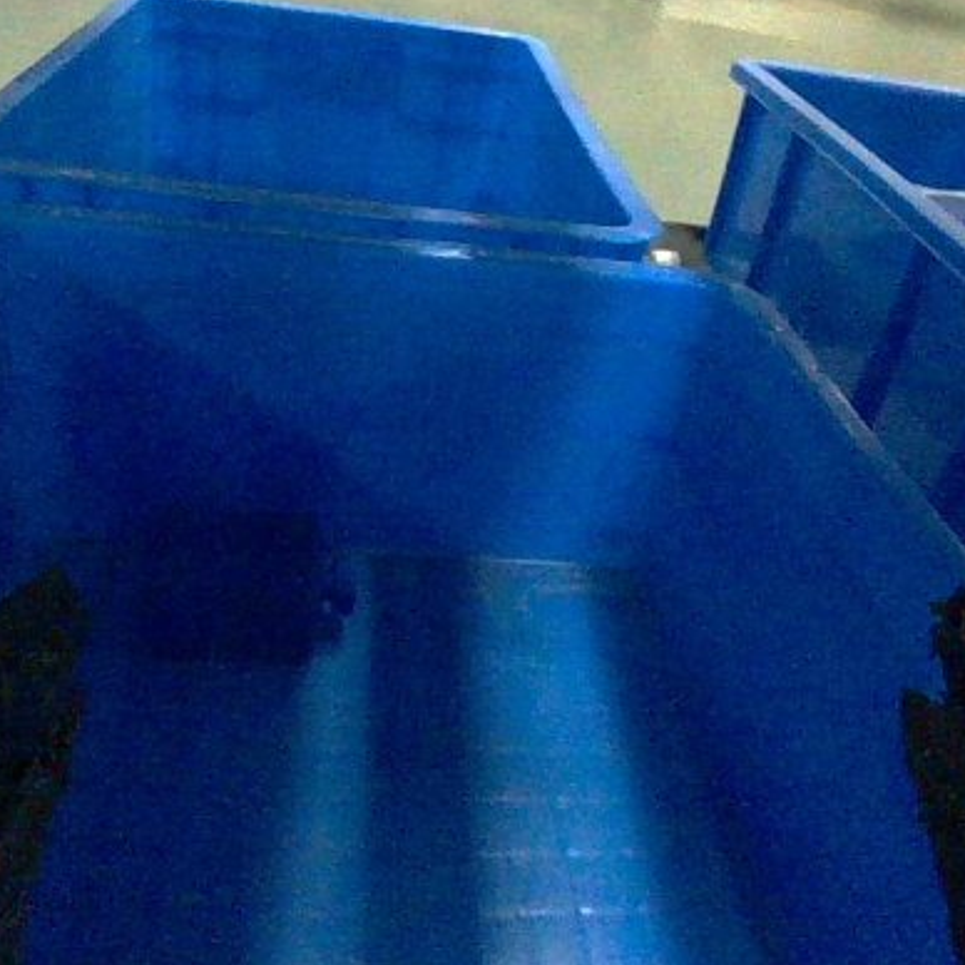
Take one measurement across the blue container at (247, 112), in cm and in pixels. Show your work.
Physical size ≈ 32.2 cm
Edges: (3, 92), (603, 143)
Apparent size = √((603 − 3)² + (143 − 92)²) = 602 px
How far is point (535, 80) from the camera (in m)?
0.730
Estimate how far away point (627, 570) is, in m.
0.493
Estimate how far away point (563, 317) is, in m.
0.428
